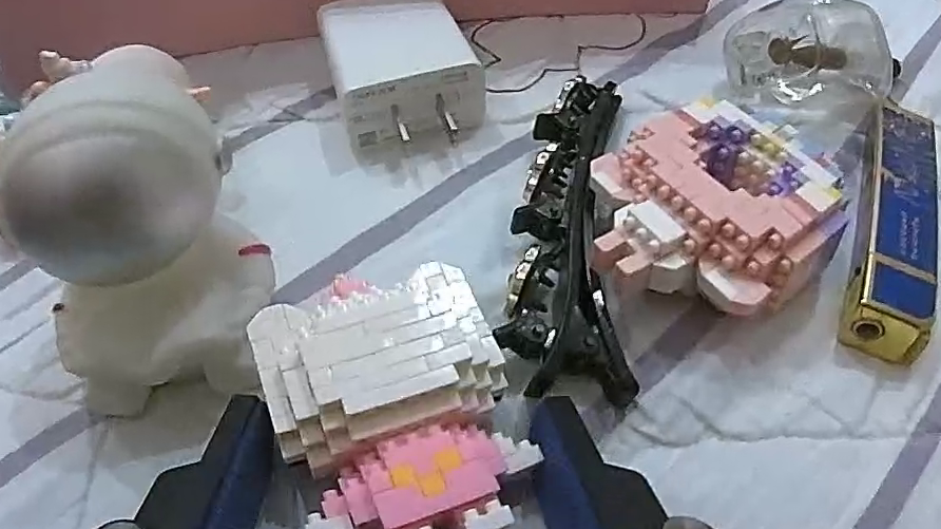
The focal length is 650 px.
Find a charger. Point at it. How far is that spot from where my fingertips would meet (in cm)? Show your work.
Where the fingertips would meet: pixel (402, 431), depth ≈ 12.9 cm
Charger: pixel (403, 86), depth ≈ 16.7 cm
Forward = object depth − fingertip depth = 16.7 − 12.9 = 3.8 cm
Right of the fingertips ≈ 0.1 cm
Down from the fingertips ≈ -8.0 cm
Straight-line distance = √(forward² + right² + down²) = √(3.8² + 0.1² + (-8.0)²) = 8.9 cm
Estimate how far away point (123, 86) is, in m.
0.108
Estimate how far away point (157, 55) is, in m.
0.169
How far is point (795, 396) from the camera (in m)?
0.113
